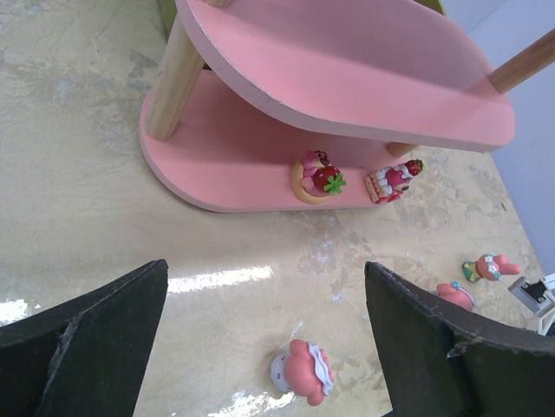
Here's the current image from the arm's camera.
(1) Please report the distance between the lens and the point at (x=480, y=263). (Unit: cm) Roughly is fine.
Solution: I'd estimate 54 centimeters.
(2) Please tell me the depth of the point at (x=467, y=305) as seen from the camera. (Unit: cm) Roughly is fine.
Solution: Depth: 45 centimeters.
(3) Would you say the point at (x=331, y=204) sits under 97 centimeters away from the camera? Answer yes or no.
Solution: Yes
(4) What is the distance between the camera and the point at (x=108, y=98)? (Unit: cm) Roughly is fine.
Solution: Maybe 36 centimeters.
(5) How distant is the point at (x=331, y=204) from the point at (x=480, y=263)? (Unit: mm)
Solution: roughly 294 millimeters
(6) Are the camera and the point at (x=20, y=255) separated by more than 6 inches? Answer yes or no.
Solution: Yes
